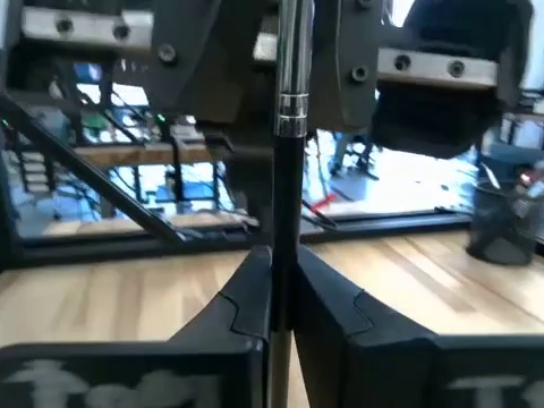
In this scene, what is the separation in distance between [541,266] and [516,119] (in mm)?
3502

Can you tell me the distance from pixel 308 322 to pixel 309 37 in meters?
0.062

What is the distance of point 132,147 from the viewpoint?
4.686ft

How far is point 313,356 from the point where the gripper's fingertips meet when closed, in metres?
0.034

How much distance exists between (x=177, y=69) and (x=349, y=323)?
3.29 inches

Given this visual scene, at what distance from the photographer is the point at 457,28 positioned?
14.3cm

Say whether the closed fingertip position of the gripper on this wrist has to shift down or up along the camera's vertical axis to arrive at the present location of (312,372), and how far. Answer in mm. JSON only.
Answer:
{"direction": "down", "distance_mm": 19}

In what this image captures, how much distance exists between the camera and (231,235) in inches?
21.17

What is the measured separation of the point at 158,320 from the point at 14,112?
297 millimetres

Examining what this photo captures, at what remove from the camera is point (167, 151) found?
1.431 metres

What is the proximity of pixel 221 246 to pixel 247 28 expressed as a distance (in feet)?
1.489

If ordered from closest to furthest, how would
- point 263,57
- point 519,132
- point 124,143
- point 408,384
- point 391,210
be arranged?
1. point 408,384
2. point 263,57
3. point 391,210
4. point 124,143
5. point 519,132

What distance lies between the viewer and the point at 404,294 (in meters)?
0.430

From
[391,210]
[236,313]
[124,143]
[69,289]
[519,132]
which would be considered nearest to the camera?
[236,313]

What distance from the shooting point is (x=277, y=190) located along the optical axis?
88mm

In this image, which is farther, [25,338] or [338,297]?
[25,338]

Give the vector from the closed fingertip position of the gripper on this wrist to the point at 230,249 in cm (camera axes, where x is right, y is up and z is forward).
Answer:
(-6.4, -4.8, 41.9)

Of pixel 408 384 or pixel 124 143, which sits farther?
pixel 124 143

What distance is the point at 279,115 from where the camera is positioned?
8.4 centimetres

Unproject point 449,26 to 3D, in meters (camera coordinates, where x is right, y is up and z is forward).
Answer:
(0.067, 0.067, 0.142)

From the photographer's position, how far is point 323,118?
4.24 inches

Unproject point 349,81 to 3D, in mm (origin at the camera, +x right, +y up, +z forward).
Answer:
(22, 35, 107)

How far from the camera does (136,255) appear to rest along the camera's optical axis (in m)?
0.500

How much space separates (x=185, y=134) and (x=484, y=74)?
4.962ft

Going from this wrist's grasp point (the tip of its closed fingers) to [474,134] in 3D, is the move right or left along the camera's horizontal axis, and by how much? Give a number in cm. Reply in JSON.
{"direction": "right", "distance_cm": 7.1}

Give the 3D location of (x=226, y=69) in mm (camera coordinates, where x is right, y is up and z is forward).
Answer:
(-12, 36, 98)

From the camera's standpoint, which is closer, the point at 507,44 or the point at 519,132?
the point at 507,44
